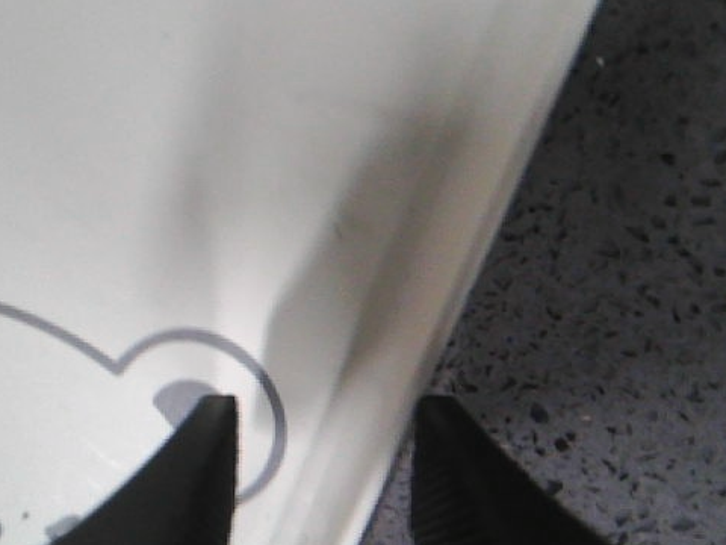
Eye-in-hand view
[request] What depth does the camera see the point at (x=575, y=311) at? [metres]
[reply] 0.132 metres
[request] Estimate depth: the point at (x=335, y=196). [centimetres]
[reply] 12.8 centimetres
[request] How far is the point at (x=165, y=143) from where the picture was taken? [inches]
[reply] 5.1 inches
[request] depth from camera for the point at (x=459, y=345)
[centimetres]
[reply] 13.6 centimetres
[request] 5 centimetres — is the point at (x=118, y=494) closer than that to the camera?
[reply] No
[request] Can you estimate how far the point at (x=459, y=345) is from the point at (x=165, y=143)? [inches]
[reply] 2.5 inches
